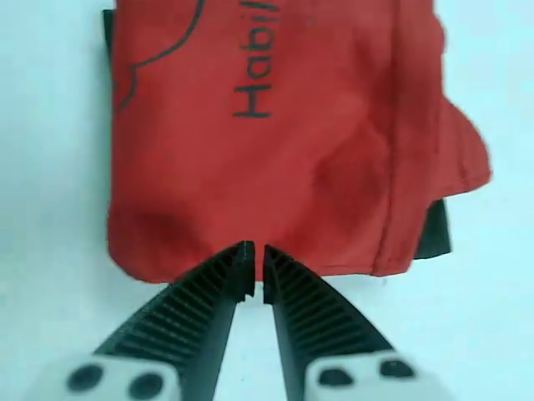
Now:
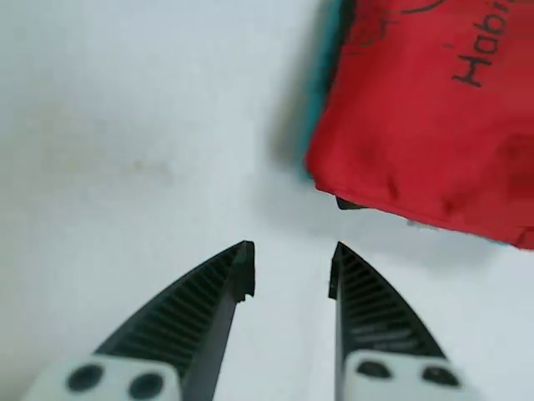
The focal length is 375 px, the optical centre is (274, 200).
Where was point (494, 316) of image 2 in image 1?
[401, 335]
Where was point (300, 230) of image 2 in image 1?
hidden
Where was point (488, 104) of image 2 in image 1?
[282, 134]
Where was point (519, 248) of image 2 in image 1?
[378, 276]
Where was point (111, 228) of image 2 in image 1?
out of view
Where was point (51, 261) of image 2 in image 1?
out of view
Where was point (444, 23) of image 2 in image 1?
[205, 56]
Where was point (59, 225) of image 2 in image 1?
out of view
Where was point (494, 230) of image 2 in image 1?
[342, 268]
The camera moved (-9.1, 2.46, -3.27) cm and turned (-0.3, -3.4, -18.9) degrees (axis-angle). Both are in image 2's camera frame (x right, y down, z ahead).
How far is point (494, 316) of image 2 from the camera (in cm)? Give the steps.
In image 1: (401, 335)
Lens distortion: small
With the camera's turn undone = (401, 335) rotated by (0.3, 3.4, 18.9) degrees = (374, 373)
Disparity in x = 374 - 494 = -120 px
Pixels from centre = 374 - 274 = 100 px
Depth = (focal length * move right - pixels from centre * move ahead) / disparity = (375 * (-9.1) - 100 * (-3.27)) / (-120) = (-3412.5 - (-327)) / (-120) = -3085.5 / (-120) = 25.7 cm
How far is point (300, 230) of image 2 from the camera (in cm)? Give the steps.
In image 1: hidden, so can't triangulate
Estimated depth: about 25.1 cm
